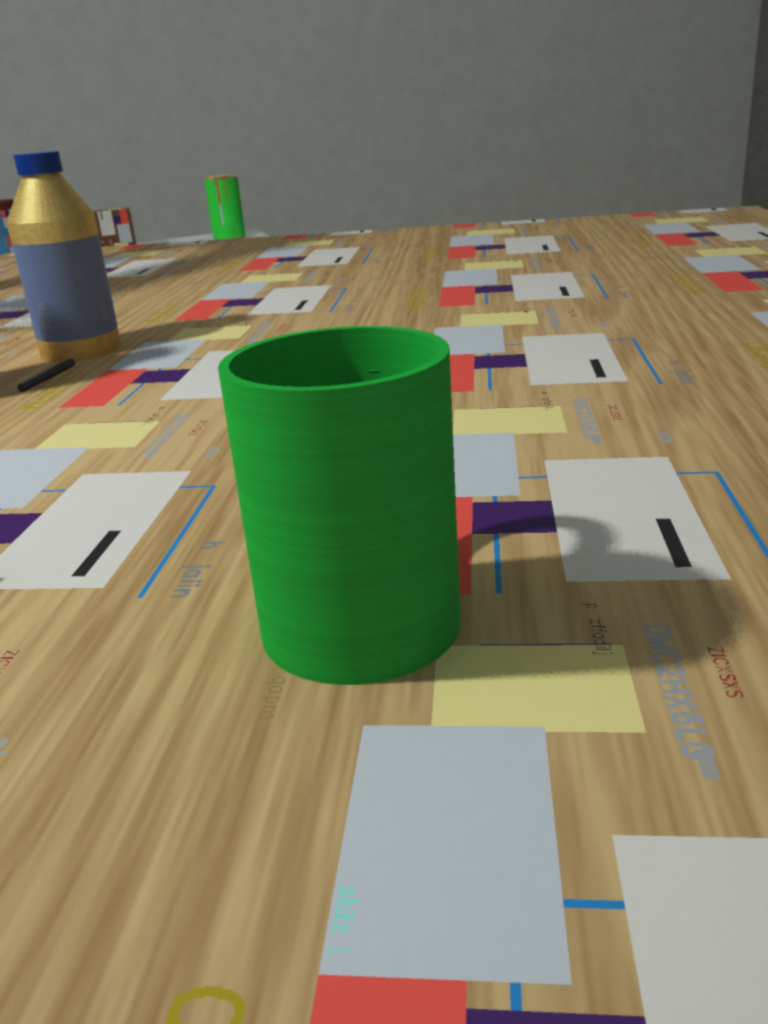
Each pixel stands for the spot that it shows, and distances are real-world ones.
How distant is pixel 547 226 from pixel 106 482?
0.800 metres

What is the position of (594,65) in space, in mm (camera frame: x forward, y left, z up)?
(4057, -991, 2102)

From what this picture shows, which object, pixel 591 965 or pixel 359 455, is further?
pixel 359 455

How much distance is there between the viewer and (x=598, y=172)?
4273 millimetres

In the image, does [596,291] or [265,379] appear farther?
[596,291]

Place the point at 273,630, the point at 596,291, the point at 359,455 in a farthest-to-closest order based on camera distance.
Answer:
the point at 596,291 → the point at 273,630 → the point at 359,455

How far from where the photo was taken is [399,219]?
4.037m

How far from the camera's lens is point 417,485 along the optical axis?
236mm

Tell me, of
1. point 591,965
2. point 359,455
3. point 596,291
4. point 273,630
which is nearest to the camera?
point 591,965

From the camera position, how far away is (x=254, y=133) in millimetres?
3688

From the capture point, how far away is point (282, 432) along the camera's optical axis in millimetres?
224

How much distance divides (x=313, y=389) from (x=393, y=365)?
0.062m

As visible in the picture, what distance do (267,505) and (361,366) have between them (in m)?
0.065

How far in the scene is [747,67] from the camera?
4.316 meters

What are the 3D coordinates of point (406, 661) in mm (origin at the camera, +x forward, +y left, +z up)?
(256, -7, -44)

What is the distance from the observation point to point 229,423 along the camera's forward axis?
0.241m

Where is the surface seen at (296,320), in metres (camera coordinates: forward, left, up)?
(0.695, 0.071, 0.154)

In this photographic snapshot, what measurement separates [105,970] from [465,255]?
2.741 ft

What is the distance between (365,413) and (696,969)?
14.1 centimetres

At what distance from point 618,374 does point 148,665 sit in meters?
0.341

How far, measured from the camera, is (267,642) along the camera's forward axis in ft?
0.879

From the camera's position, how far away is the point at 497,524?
0.343 m
